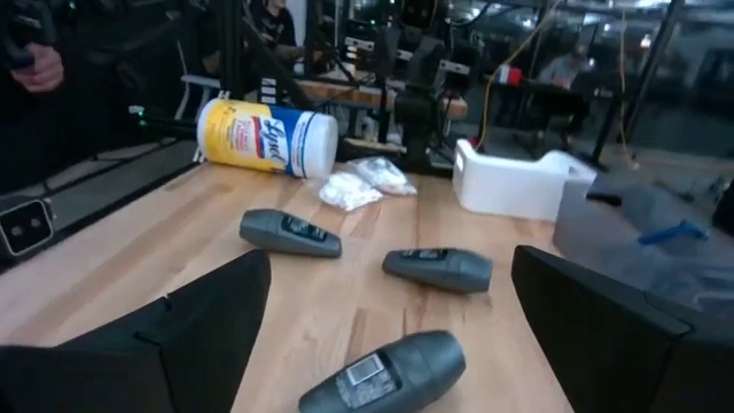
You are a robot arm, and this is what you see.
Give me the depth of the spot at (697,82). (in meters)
3.695
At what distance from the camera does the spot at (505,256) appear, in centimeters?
46.3
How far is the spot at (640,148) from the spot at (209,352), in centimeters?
500.3
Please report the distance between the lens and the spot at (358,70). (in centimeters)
52.7
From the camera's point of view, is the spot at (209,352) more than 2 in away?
Yes.
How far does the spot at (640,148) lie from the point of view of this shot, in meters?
4.010
